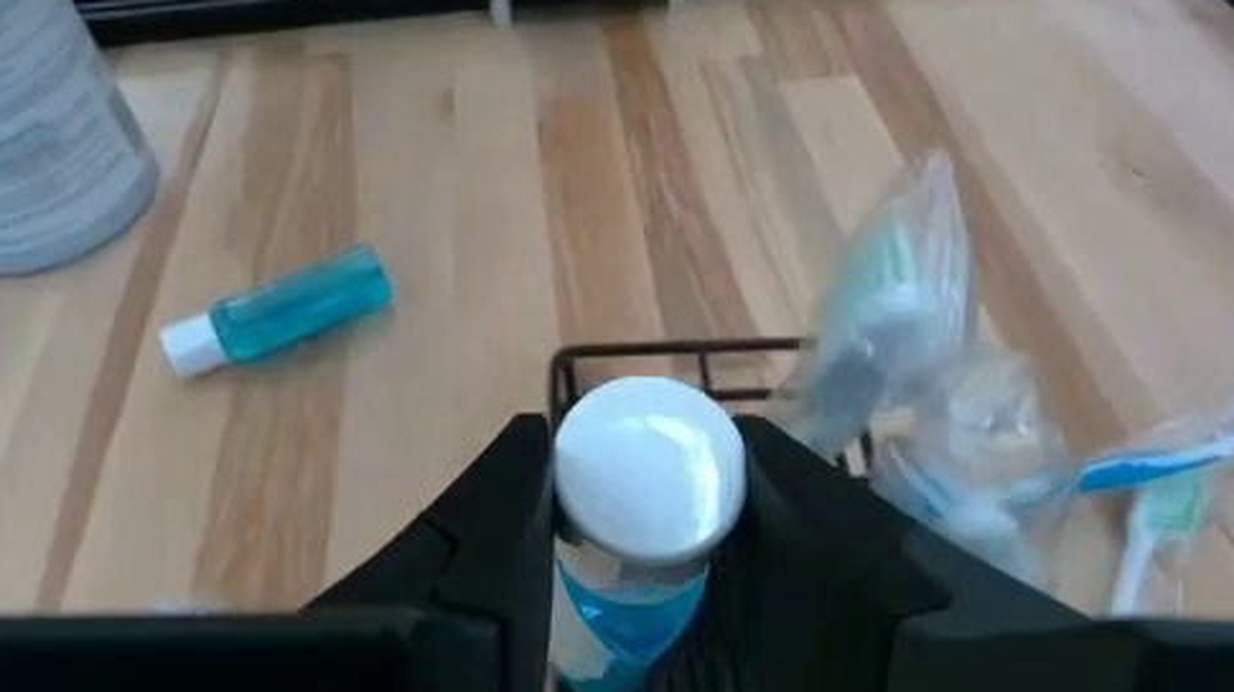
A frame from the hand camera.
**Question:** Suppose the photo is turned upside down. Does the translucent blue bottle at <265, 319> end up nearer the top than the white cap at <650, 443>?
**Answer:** no

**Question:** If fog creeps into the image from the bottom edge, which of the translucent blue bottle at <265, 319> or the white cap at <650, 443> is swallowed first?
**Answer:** the white cap

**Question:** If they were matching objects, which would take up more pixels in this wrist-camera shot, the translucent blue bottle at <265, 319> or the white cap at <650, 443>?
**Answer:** the white cap

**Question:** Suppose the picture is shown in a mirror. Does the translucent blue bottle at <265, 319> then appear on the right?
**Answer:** yes

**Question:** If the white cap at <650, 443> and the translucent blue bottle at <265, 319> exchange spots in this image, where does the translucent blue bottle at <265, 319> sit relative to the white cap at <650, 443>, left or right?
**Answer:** right

